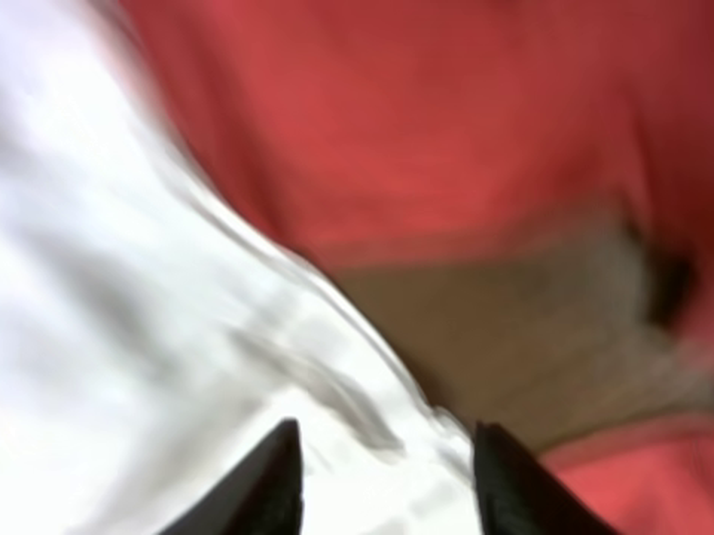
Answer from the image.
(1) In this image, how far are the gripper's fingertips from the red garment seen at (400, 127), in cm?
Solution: 10.5
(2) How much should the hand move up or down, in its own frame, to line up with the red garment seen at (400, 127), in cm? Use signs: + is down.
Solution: -4.6
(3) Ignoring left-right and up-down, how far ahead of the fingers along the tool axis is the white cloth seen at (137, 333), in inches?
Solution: 3.0
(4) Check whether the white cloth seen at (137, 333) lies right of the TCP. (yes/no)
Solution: no
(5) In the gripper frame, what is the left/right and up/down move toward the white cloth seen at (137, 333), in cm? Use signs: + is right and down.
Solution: (-9.6, 2.5)
